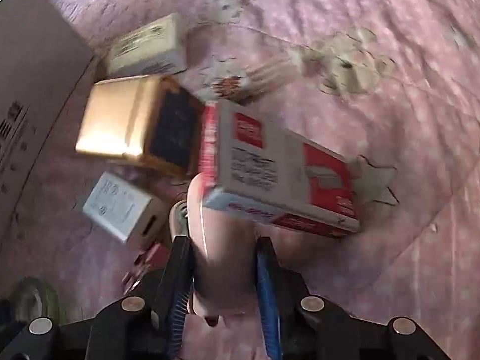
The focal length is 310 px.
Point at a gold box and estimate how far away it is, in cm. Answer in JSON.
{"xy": [142, 119], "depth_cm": 14.2}
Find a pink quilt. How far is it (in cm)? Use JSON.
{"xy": [477, 124], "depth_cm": 12.1}
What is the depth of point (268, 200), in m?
0.095
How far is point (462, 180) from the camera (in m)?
0.114
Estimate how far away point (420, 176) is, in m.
0.125
